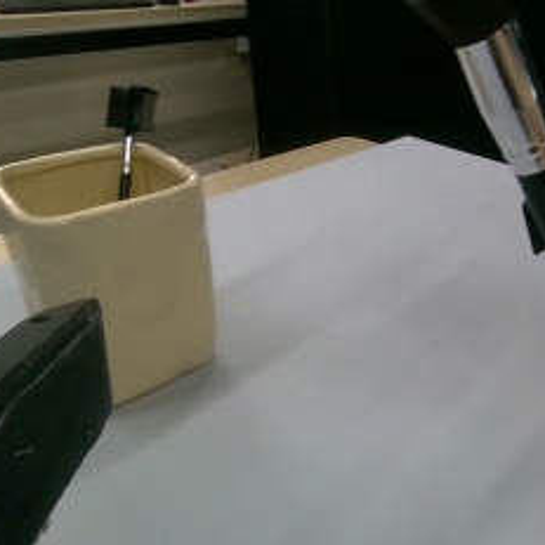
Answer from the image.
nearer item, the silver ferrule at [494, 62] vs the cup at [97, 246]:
silver ferrule
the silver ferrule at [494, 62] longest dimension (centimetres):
4.8
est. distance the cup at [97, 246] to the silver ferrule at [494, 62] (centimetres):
16.1
